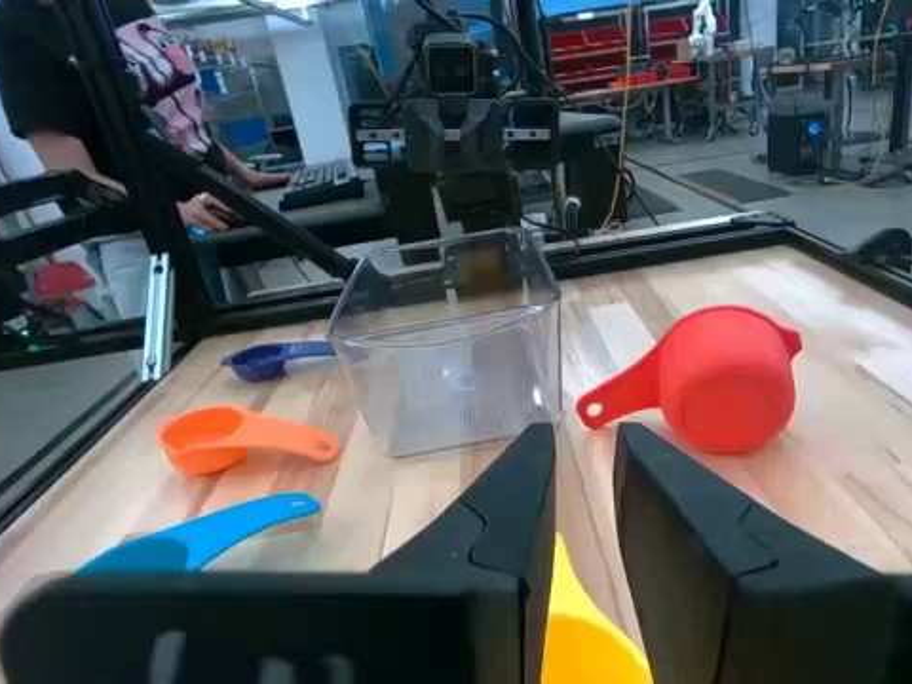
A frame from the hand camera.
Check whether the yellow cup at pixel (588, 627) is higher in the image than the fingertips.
No.
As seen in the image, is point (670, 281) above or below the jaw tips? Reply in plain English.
In the image, point (670, 281) is above the jaw tips.
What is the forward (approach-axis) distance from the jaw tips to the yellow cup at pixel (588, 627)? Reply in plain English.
Measured along the approach axis, the fingertips are short of the yellow cup at pixel (588, 627) by 0.081 metres.
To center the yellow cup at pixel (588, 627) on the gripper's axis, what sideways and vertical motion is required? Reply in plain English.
The sideways and vertical offset from the gripper's axis to the yellow cup at pixel (588, 627) is 0.011 metres right and 0.123 metres down.
